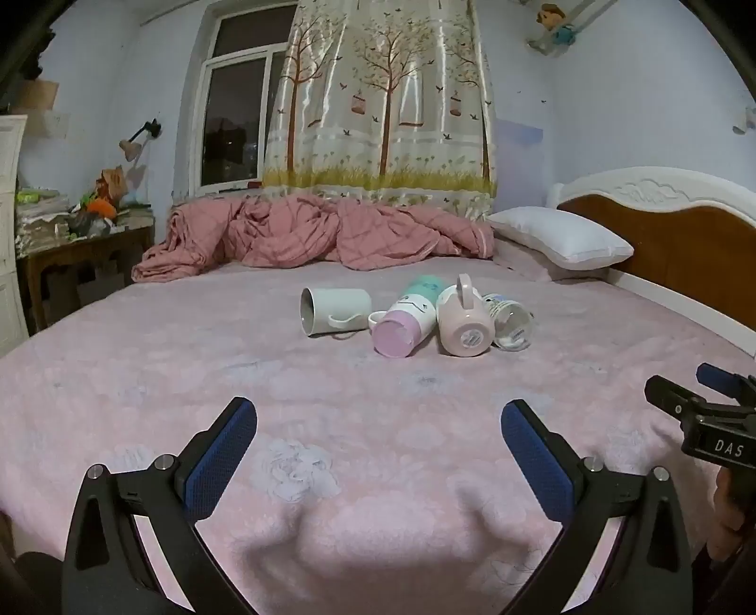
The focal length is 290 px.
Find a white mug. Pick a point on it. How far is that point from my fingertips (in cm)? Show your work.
Where the fingertips would meet: at (376, 391), depth ≈ 13.1 cm
White mug: at (326, 310), depth ≈ 46.7 cm
Forward = object depth - fingertip depth = 46.7 - 13.1 = 33.6 cm
Right of the fingertips ≈ -8.0 cm
Down from the fingertips ≈ -4.3 cm
Straight-line distance = √(forward² + right² + down²) = √(33.6² + (-8.0)² + (-4.3)²) = 34.8 cm
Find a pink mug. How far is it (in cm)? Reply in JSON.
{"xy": [466, 325], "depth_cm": 40.3}
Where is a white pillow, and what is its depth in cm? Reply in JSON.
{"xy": [571, 240], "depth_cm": 83.3}
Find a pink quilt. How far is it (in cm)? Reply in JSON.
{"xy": [297, 229], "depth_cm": 108.0}
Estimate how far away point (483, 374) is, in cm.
36.8
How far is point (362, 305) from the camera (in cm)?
50.2
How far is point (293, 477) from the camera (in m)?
0.198
